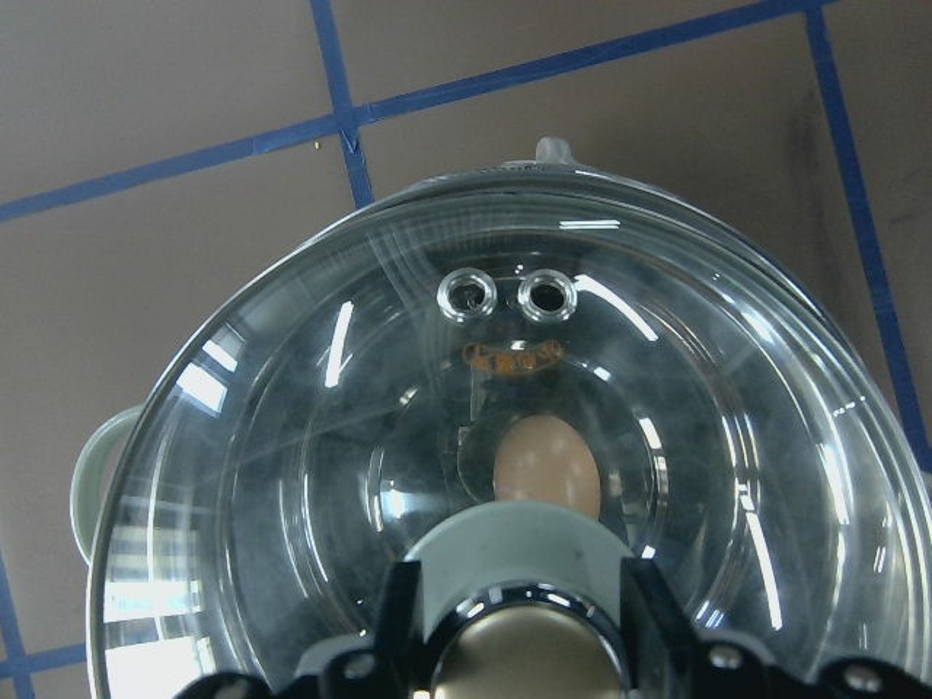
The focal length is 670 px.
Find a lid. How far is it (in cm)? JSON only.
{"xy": [460, 299], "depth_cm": 23.9}
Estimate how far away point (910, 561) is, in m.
0.191
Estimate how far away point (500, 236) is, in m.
0.216
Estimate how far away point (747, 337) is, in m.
0.214
